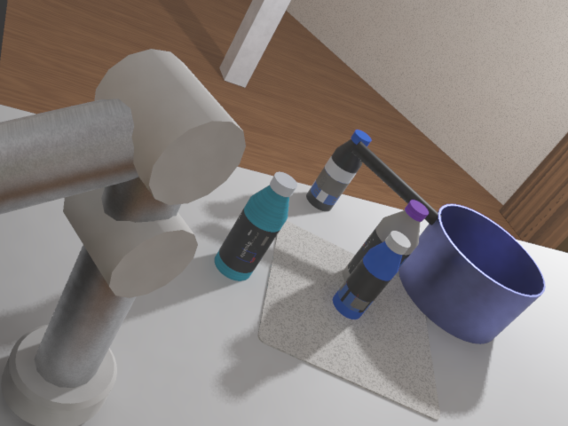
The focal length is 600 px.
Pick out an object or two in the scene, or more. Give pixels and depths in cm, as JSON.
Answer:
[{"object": "pot", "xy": [453, 276], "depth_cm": 86.3}, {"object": "bottle", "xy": [336, 174], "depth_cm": 95.7}]

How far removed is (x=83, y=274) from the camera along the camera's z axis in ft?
1.426

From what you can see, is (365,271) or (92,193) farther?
(365,271)

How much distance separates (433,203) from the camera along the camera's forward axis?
283.5 cm

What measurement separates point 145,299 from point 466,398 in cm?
45.0

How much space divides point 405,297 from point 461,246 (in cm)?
19.0

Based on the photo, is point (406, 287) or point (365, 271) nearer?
point (365, 271)

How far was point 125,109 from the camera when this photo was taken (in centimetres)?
35.6

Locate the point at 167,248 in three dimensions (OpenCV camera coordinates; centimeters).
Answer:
(-8.0, 2.4, 41.2)

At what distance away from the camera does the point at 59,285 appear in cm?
61.9

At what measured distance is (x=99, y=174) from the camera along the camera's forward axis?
1.171 feet

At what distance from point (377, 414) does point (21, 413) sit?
389mm

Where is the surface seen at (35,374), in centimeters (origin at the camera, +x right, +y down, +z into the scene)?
(-20.1, 13.1, 49.3)

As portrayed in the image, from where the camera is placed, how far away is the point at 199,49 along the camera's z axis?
2.859m

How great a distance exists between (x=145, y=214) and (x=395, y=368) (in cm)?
48.8

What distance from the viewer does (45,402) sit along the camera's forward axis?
1.579 ft

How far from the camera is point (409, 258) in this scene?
94.5 centimetres

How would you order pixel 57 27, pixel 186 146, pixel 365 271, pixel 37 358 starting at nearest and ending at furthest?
pixel 186 146
pixel 37 358
pixel 365 271
pixel 57 27
